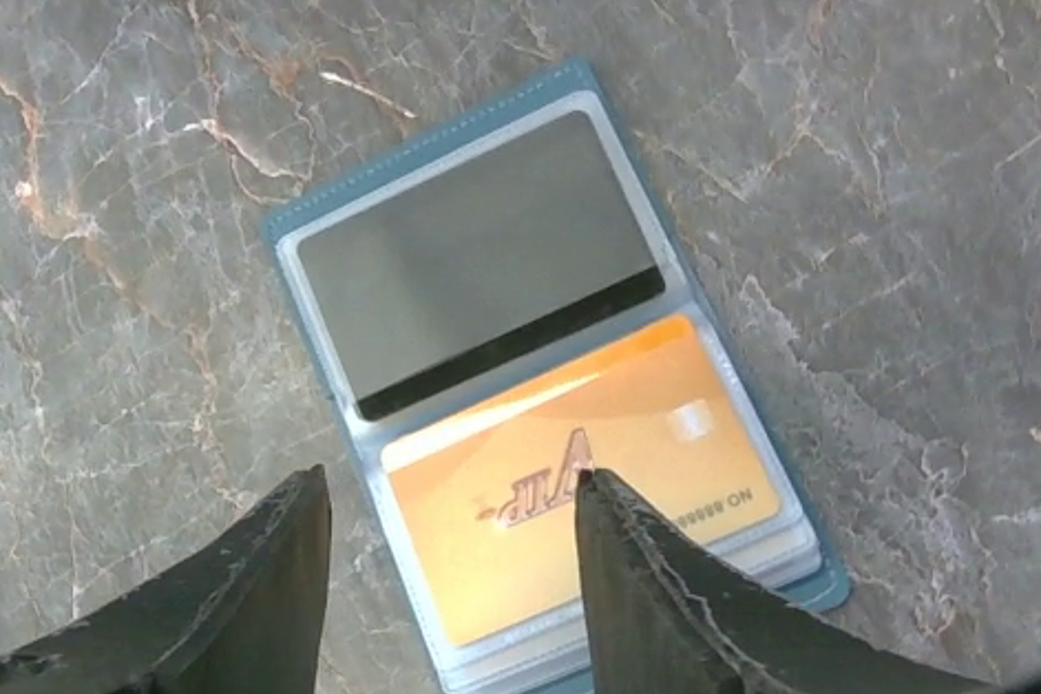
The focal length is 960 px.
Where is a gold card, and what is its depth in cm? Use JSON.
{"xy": [626, 412], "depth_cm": 23.4}
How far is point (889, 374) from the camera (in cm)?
23.6
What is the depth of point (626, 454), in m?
0.232
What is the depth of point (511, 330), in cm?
24.5
